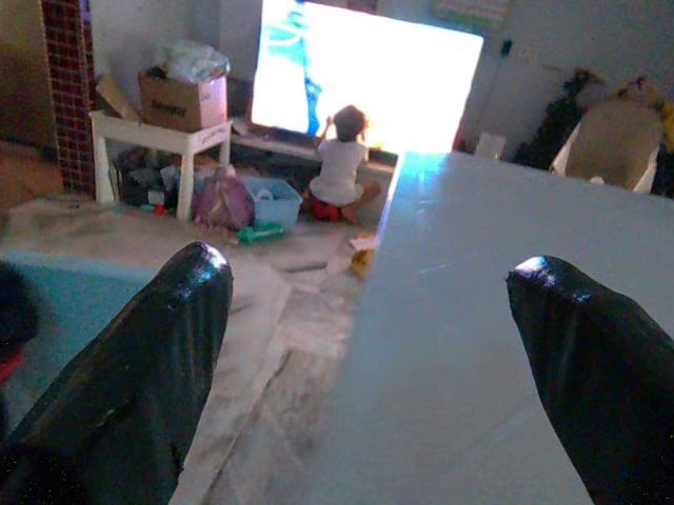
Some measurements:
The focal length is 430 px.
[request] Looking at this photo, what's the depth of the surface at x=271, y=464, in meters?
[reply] 0.962 m, roughly.
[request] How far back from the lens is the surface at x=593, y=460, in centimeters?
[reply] Depth: 7.3 cm.
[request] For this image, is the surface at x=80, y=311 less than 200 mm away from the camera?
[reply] no
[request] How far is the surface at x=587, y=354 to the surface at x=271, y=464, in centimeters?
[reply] It's about 102.1 cm.
